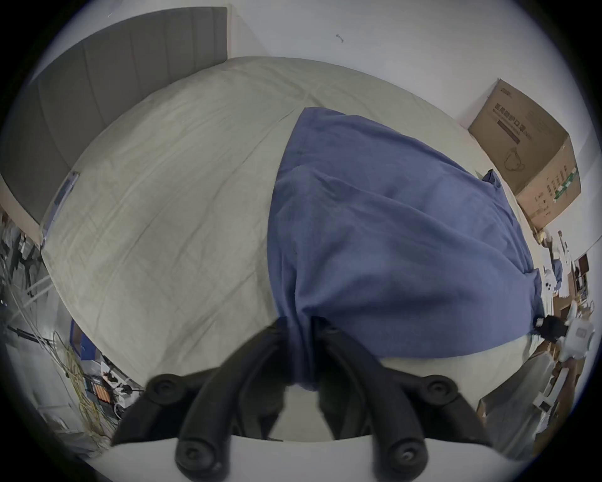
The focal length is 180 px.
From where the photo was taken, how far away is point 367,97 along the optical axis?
0.339 meters

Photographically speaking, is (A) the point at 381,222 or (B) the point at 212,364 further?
(A) the point at 381,222

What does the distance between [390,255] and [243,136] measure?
0.685ft

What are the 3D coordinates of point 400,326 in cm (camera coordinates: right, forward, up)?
(8.2, 12.1, -7.0)

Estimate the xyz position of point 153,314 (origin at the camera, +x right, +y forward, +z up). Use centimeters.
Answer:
(-10.8, 9.4, -5.3)

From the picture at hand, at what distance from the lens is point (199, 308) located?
10.3 centimetres

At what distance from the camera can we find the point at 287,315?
0.106 m

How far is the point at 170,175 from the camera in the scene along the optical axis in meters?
0.151

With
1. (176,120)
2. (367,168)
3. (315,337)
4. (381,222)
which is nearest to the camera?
(315,337)

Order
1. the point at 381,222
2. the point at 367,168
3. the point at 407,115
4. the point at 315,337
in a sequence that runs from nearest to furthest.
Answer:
the point at 315,337 < the point at 381,222 < the point at 367,168 < the point at 407,115

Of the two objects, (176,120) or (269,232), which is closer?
(269,232)

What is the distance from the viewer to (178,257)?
0.116m

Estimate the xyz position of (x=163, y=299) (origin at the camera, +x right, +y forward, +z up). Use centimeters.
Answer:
(-10.1, 10.1, -4.2)

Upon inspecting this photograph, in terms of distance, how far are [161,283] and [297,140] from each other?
204 millimetres

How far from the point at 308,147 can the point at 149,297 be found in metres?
0.215

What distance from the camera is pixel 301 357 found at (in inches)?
3.43

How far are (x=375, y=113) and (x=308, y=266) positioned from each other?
0.355 m

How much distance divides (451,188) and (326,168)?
19.3 cm

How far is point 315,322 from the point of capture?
0.096m

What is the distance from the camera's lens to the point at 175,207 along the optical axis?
0.135 m

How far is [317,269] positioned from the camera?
122 millimetres
